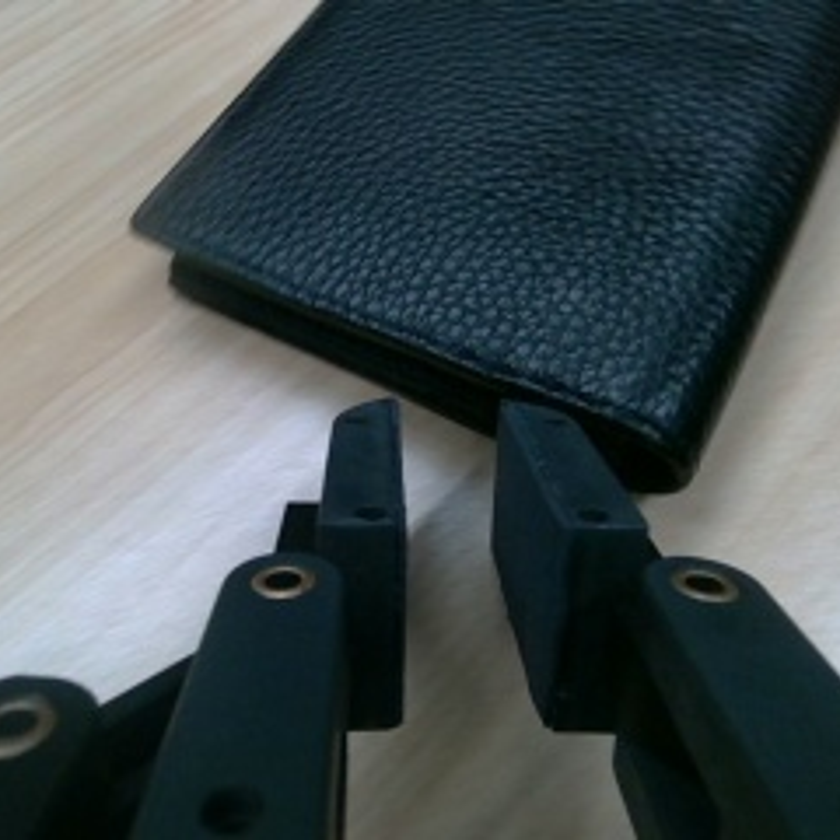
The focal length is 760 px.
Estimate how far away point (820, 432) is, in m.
0.116
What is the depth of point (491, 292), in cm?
11.9
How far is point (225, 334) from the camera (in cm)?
13.7
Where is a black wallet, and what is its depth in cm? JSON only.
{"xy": [484, 201], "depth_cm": 12.8}
